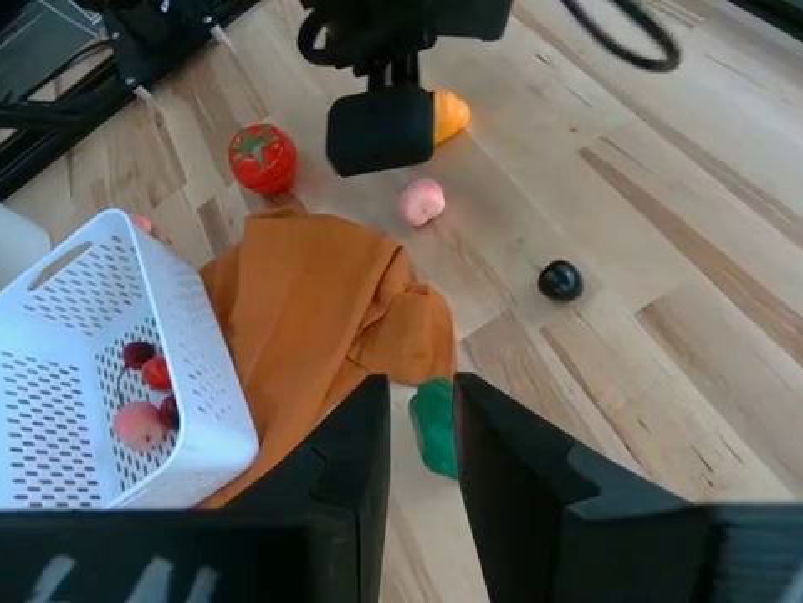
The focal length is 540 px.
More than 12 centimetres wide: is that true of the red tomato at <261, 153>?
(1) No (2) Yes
(1)
